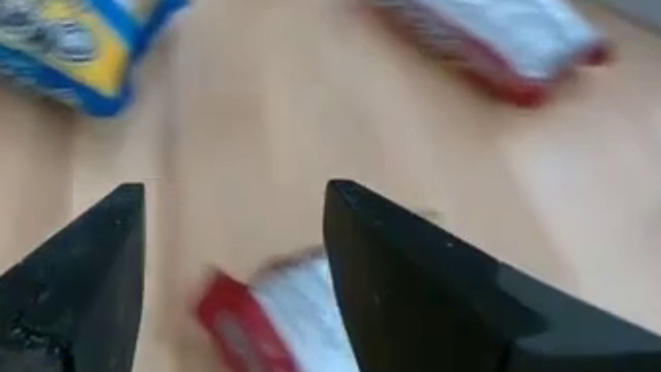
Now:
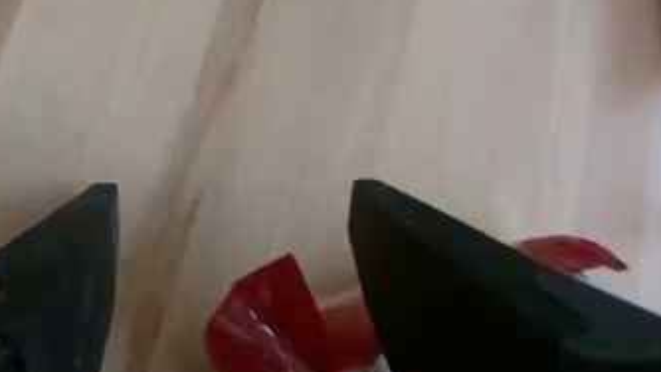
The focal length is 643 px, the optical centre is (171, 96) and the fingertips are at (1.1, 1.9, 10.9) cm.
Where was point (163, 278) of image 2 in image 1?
[167, 291]
